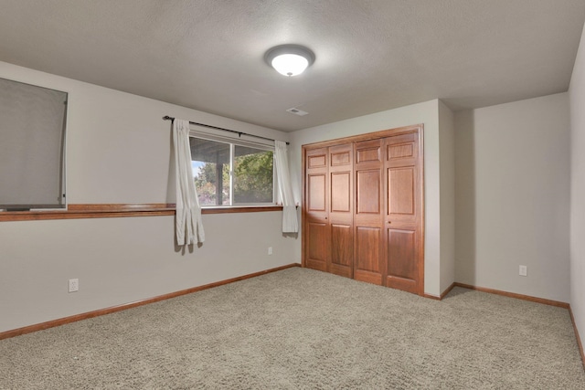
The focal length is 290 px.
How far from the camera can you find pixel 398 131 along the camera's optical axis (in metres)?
3.78

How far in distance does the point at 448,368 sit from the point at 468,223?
236 centimetres

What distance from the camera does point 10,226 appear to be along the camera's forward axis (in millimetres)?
2484

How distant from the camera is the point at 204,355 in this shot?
86.6 inches

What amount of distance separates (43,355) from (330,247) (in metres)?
3.48

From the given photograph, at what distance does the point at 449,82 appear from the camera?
2936 mm

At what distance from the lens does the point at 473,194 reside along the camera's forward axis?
380 centimetres

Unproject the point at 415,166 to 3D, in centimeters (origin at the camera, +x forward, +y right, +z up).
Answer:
(365, 154, 36)

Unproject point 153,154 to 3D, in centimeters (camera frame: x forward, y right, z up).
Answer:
(347, -167, 48)

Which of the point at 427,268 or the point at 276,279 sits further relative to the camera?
the point at 276,279

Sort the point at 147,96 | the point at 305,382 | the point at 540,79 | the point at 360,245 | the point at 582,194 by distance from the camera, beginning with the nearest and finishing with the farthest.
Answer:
1. the point at 305,382
2. the point at 582,194
3. the point at 540,79
4. the point at 147,96
5. the point at 360,245

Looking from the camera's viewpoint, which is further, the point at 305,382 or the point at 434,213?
the point at 434,213

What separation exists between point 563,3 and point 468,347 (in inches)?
96.0

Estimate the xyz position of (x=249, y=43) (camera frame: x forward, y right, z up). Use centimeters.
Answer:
(221, -32, 116)

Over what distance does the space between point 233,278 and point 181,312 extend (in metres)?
1.16

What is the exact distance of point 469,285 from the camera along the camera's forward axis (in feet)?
12.6

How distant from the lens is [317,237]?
4801mm

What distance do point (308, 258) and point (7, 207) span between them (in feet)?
12.4

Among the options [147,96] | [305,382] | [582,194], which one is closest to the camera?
[305,382]

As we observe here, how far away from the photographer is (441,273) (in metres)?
3.50

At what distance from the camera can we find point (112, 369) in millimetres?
2021

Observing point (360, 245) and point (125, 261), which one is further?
point (360, 245)

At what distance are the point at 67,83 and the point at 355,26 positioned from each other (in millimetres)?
2770
